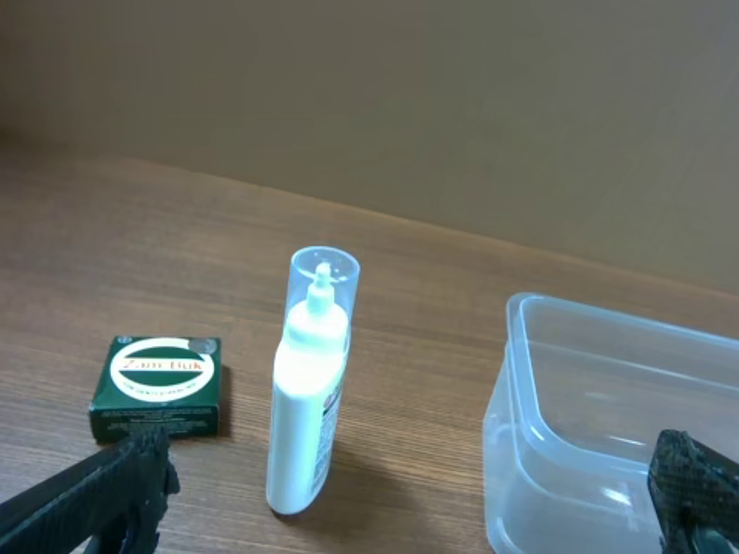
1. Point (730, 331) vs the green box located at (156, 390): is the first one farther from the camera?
yes
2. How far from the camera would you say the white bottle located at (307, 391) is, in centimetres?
about 21.2 centimetres
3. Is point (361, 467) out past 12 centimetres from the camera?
yes
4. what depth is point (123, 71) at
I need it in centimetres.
about 57.7 centimetres
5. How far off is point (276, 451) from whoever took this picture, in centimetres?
about 23.6 centimetres
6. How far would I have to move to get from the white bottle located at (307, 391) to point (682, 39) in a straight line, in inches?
about 20.1 inches
